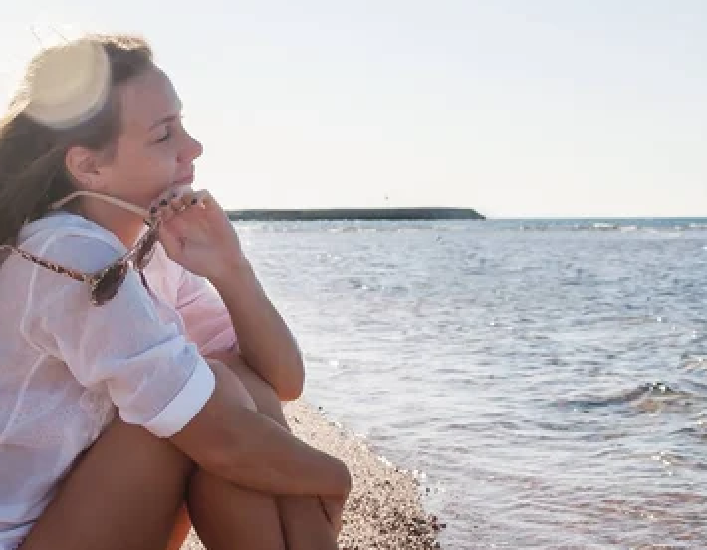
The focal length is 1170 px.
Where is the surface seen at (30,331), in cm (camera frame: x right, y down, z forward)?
(-68, 12, 246)

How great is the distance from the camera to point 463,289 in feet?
77.3

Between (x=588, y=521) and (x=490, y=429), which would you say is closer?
(x=588, y=521)

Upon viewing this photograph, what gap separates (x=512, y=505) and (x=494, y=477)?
58cm

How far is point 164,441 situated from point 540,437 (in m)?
4.85

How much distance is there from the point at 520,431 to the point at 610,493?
166 centimetres

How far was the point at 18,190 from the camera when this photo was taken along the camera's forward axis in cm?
257

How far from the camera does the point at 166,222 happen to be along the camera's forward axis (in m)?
2.80

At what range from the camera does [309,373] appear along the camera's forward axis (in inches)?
407

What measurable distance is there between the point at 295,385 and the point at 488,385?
647 cm

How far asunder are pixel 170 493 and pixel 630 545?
8.94ft

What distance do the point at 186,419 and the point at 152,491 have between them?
0.73 ft

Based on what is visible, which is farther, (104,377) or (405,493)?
(405,493)

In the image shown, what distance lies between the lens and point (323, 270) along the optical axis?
32.6 m

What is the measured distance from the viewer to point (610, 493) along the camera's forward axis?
559 centimetres

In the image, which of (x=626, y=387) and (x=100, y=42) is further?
(x=626, y=387)

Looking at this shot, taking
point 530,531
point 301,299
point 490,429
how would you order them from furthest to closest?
point 301,299, point 490,429, point 530,531

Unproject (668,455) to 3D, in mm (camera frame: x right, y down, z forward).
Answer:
(1753, 1006, 6571)

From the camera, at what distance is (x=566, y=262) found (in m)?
38.6

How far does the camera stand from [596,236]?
7804 centimetres

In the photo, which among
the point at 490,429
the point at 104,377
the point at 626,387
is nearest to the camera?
the point at 104,377

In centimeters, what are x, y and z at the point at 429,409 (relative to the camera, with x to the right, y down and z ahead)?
(53, 94, 816)

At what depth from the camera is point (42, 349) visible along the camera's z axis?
248 cm
